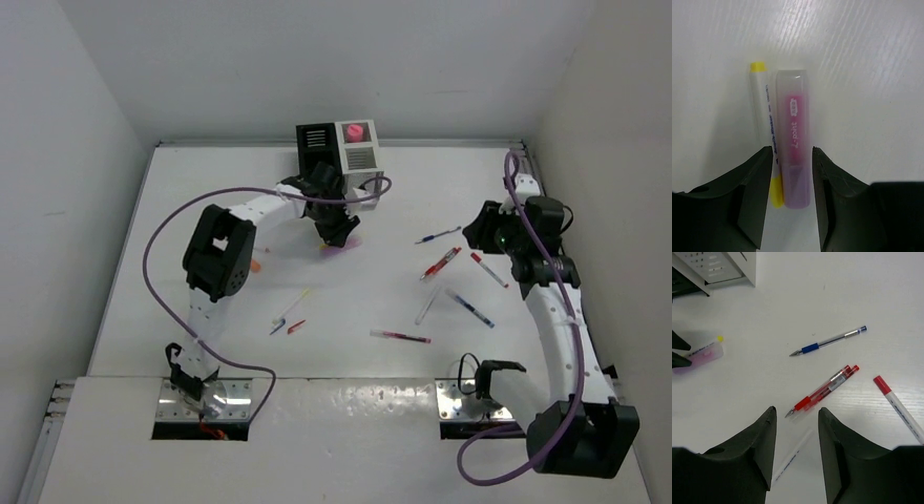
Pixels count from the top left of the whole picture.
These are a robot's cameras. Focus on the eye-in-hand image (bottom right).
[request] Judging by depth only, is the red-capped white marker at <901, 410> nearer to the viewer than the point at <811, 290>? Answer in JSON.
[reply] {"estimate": true}
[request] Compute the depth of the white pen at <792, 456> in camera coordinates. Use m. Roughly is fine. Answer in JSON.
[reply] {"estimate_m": 0.34}
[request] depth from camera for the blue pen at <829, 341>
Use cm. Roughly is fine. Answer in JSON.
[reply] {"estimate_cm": 36}
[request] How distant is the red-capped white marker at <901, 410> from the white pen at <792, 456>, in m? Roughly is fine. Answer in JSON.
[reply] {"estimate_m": 0.19}
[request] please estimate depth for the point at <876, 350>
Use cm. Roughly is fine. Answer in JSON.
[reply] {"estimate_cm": 33}
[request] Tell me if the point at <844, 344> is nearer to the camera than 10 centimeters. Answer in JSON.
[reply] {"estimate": false}
